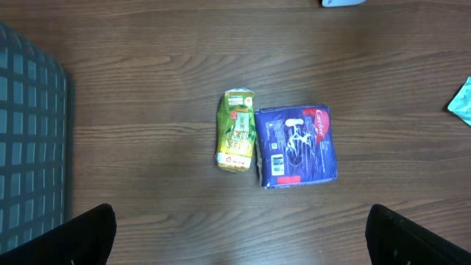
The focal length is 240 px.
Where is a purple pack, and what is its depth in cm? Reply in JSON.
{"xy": [296, 163], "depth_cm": 37.7}
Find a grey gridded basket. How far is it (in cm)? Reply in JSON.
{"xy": [34, 84], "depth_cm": 32.3}
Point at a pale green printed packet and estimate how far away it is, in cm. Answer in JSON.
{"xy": [460, 104], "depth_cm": 45.2}
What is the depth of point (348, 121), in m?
0.446
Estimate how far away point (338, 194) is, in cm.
44.0
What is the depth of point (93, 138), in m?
0.425
